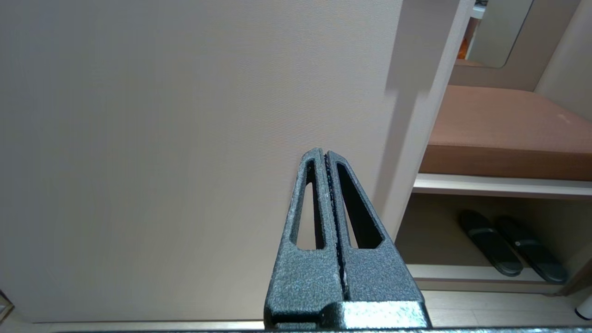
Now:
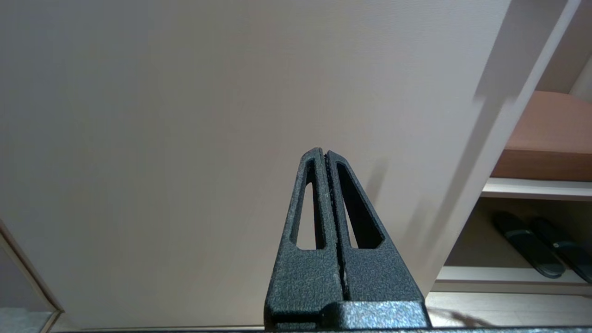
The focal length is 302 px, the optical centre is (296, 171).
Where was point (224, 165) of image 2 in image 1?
[147, 160]
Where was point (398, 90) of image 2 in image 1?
[307, 85]
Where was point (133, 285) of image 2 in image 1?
[79, 279]
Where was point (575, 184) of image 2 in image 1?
[521, 181]
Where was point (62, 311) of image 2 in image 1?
[13, 304]
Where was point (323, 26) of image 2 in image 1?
[220, 22]
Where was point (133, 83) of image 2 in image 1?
[45, 78]
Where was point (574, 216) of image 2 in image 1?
[538, 214]
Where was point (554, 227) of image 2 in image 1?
[519, 225]
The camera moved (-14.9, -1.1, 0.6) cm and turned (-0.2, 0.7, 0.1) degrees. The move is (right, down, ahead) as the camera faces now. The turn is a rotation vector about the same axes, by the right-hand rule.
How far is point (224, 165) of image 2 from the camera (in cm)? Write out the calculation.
Match in image 1: (147, 160)
Lens distortion: small
Corrected for the turn = (147, 160) rotated by (0.2, -0.7, -0.1) degrees = (142, 159)
Shift in x = 142 - 224 = -82 px
Pixels from centre = 142 - 296 = -154 px
Depth = (focal length × move right - pixels from centre × move ahead) / shift = (302 × (-14.9) - (-154) × 0.6) / (-82) = (-4499.8 - (-92.4)) / (-82) = -4407.4 / (-82) = 53.7 cm
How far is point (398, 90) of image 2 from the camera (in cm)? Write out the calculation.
Match in image 1: (307, 85)
Lens distortion: small
Corrected for the turn = (307, 85) rotated by (0.2, -0.7, -0.1) degrees = (303, 84)
Shift in x = 303 - 398 = -95 px
Pixels from centre = 303 - 296 = 7 px
Depth = (focal length × move right - pixels from centre × move ahead) / shift = (302 × (-14.9) - 7 × 0.6) / (-95) = (-4499.8 - 4.2) / (-95) = -4504 / (-95) = 47.4 cm
